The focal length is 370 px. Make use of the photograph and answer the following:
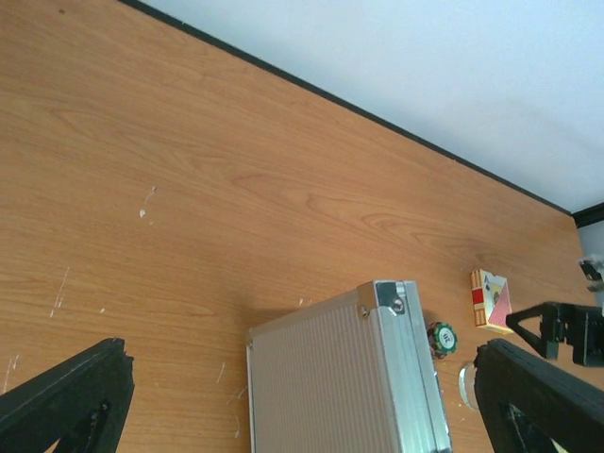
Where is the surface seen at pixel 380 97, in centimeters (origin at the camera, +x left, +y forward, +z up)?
(-13.9, 62.6, 22.1)

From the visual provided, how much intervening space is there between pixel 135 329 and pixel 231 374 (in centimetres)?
10.6

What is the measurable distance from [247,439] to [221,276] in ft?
0.546

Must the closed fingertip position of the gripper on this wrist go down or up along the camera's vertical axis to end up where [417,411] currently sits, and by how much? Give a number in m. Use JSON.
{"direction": "down", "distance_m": 0.057}

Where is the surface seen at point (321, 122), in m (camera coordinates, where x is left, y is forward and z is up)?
(-0.035, 0.576, 0.165)

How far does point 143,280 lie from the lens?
14.69 inches

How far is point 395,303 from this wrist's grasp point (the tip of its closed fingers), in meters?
0.118

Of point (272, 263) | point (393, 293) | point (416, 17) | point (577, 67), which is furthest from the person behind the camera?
point (577, 67)

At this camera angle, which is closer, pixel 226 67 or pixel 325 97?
pixel 226 67

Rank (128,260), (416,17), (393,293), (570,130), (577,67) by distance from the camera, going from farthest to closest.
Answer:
(570,130)
(577,67)
(416,17)
(128,260)
(393,293)

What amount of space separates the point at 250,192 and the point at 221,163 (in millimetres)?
51

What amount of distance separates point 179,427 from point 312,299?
198mm

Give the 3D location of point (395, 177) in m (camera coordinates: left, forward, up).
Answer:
(-0.160, 0.610, 0.082)

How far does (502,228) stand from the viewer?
0.698 meters

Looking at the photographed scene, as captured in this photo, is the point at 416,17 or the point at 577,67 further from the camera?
the point at 577,67

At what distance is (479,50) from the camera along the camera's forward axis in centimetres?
52.8

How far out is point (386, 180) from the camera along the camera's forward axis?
1.956 feet

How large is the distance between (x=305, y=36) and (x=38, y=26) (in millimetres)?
335

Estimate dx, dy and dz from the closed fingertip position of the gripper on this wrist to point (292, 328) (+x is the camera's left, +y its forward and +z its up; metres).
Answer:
(0.006, 0.183, -0.041)

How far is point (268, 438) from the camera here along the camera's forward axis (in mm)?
289

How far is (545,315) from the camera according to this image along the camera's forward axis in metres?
0.429

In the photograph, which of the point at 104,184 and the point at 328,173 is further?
the point at 328,173

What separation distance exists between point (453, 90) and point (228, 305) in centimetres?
49.0

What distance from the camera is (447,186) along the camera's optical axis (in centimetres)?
66.6

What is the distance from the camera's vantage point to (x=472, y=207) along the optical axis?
679 mm

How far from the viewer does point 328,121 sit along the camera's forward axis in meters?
0.585

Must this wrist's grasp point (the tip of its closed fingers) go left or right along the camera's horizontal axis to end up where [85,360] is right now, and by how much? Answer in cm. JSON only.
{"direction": "left", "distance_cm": 4.7}
